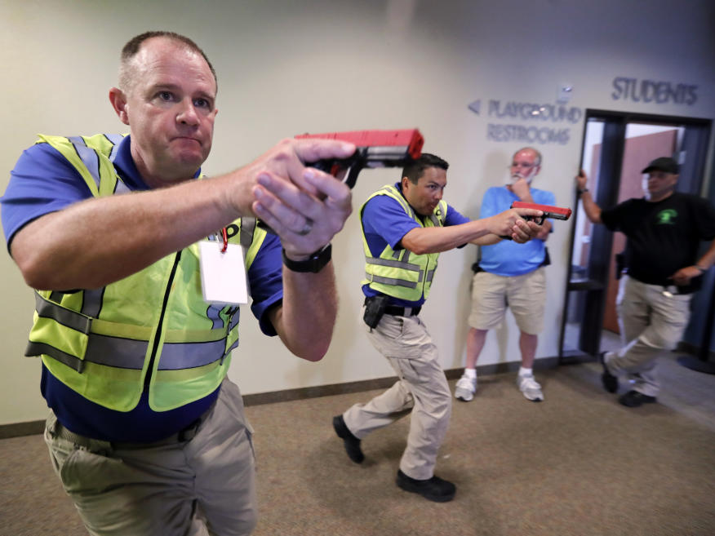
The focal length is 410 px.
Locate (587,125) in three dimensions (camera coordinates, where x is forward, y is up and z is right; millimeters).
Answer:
(3408, 1201, 1933)

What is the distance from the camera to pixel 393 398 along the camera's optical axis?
7.12ft

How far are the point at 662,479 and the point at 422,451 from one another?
1386mm

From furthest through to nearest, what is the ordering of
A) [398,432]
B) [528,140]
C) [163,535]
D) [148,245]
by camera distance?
1. [528,140]
2. [398,432]
3. [163,535]
4. [148,245]

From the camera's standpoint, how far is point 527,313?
3137mm

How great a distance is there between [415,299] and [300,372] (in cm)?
131

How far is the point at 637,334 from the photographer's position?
3157mm

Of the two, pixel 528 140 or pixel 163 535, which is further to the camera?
pixel 528 140

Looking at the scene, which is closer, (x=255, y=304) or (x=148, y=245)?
(x=148, y=245)

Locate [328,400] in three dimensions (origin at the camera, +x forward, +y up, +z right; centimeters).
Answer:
(300, -98, -21)

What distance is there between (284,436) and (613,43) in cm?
400

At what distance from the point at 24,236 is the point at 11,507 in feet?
7.08

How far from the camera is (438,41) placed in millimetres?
2920

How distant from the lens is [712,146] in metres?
3.85

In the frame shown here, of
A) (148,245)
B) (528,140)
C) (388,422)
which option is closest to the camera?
(148,245)

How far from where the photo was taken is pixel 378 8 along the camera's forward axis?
2.74 metres

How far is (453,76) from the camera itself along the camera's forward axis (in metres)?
3.00

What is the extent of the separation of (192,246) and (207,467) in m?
0.59

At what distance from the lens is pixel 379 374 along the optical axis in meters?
3.20

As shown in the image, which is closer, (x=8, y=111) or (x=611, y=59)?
(x=8, y=111)

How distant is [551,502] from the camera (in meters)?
2.05

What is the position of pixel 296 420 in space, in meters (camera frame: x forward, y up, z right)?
(2.73, -1.03, -0.41)

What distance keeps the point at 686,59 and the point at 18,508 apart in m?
5.73
